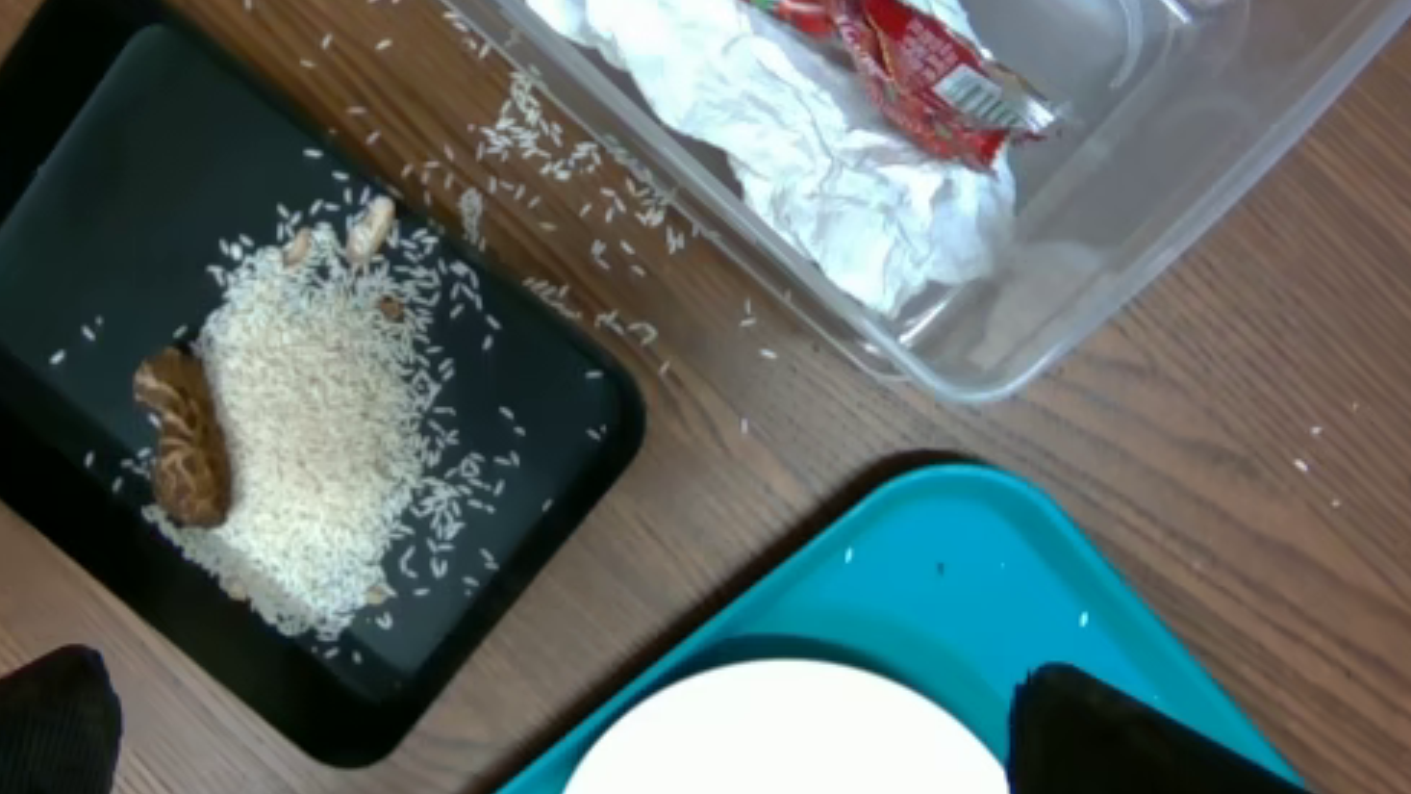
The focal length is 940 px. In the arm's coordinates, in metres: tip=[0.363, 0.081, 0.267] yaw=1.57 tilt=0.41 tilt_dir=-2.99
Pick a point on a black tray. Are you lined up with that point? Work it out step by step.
Black tray: pixel (125, 160)
Spot straight below the gripper: (615, 427)
Gap right in the image: about -0.198 m
Gap up in the image: about 0.105 m
Image right, in the arm's axes = (cos(yaw), sin(yaw)) = (cos(1.57), sin(1.57)) = (0.001, 1.000)
Image up, in the arm's axes = (-sin(yaw), cos(yaw)) = (-1.000, 0.001)
Move = gap right * image right + gap up * image up = -0.198 * (0.001, 1.000) + 0.105 * (-1.000, 0.001) = (-0.105, -0.198) m
Goal = tip + move = (0.363, 0.081) + (-0.105, -0.198) = (0.258, -0.117) m
Length of the move = sqrt((-0.105)^2 + (-0.198)^2) = 0.224 m
Lined up (within 0.02 m)? 0.224 >= 0.02, so no
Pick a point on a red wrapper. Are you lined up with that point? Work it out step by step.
Red wrapper: pixel (953, 96)
Spot straight below the gripper: (615, 427)
Gap right in the image: about 0.108 m
Gap up in the image: about 0.114 m
Image right, in the arm's axes = (cos(yaw), sin(yaw)) = (cos(1.57), sin(1.57)) = (0.001, 1.000)
Image up, in the arm's axes = (-sin(yaw), cos(yaw)) = (-1.000, 0.001)
Move = gap right * image right + gap up * image up = 0.108 * (0.001, 1.000) + 0.114 * (-1.000, 0.001) = (-0.114, 0.108) m
Goal = tip + move = (0.363, 0.081) + (-0.114, 0.108) = (0.249, 0.189) m
Length of the move = sqrt((-0.114)^2 + 0.108^2) = 0.157 m
Lined up (within 0.02 m)? 0.157 >= 0.02, so no
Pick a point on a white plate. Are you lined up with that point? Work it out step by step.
White plate: pixel (786, 772)
Spot straight below the gripper: (615, 427)
Gap right in the image: about 0.067 m
Gap up in the image: about -0.132 m
Image right, in the arm's axes = (cos(yaw), sin(yaw)) = (cos(1.57), sin(1.57)) = (0.001, 1.000)
Image up, in the arm's axes = (-sin(yaw), cos(yaw)) = (-1.000, 0.001)
Move = gap right * image right + gap up * image up = 0.067 * (0.001, 1.000) + (-0.132) * (-1.000, 0.001) = (0.132, 0.067) m
Goal = tip + move = (0.363, 0.081) + (0.132, 0.067) = (0.495, 0.148) m
Length of the move = sqrt(0.132^2 + 0.067^2) = 0.148 m
Lined up (within 0.02 m)? 0.148 >= 0.02, so no
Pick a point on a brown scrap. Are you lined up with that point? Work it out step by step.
Brown scrap: pixel (191, 472)
Spot straight below the gripper: (615, 427)
Gap right in the image: about -0.164 m
Gap up in the image: about -0.018 m
Image right, in the arm's axes = (cos(yaw), sin(yaw)) = (cos(1.57), sin(1.57)) = (0.001, 1.000)
Image up, in the arm's axes = (-sin(yaw), cos(yaw)) = (-1.000, 0.001)
Move = gap right * image right + gap up * image up = -0.164 * (0.001, 1.000) + (-0.018) * (-1.000, 0.001) = (0.018, -0.164) m
Goal = tip + move = (0.363, 0.081) + (0.018, -0.164) = (0.381, -0.083) m
Length of the move = sqrt(0.018^2 + (-0.164)^2) = 0.165 m
Lined up (within 0.02 m)? 0.165 >= 0.02, so no
